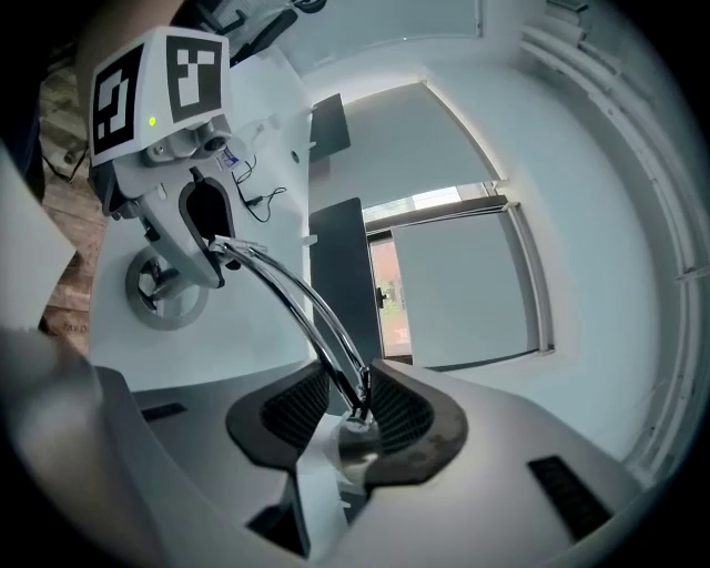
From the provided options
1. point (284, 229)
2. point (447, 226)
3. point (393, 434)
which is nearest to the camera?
point (393, 434)

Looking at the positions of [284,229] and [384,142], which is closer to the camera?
[284,229]

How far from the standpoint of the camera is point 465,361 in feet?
2.053

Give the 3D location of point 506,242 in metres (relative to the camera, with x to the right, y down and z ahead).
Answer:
(0.714, -0.176, 0.617)

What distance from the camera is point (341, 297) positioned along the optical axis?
1.870 ft

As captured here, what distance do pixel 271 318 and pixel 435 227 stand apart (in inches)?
30.86

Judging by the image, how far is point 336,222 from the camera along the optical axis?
633 millimetres

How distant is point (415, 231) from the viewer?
777 millimetres

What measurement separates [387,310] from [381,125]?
1.222 meters

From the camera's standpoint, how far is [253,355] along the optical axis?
1.150ft

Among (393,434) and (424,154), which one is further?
(424,154)

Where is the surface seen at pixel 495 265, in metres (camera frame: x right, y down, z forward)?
(0.641, -0.064, 0.628)

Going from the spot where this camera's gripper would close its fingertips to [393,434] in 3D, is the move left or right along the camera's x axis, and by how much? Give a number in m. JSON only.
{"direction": "right", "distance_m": 0.029}

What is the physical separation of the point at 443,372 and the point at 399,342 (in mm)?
261

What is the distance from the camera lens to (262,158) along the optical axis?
0.466 m

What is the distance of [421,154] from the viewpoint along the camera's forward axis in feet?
2.555

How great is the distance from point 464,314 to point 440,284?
0.559 feet

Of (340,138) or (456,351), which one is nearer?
(456,351)

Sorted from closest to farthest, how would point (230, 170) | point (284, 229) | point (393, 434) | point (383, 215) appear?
point (393, 434), point (230, 170), point (284, 229), point (383, 215)

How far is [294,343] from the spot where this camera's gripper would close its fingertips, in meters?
0.463

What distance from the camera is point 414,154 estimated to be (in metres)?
0.792

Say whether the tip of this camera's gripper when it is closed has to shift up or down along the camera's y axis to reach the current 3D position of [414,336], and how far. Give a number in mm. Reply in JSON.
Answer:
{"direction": "down", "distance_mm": 209}

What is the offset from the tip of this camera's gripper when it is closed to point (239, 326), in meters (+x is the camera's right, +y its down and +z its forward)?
(-0.255, 0.054, 0.226)

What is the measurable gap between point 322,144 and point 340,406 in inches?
48.19

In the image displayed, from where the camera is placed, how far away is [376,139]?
2.945ft

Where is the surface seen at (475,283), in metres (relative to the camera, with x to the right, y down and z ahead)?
(0.541, 0.016, 0.654)

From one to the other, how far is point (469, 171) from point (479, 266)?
503 mm
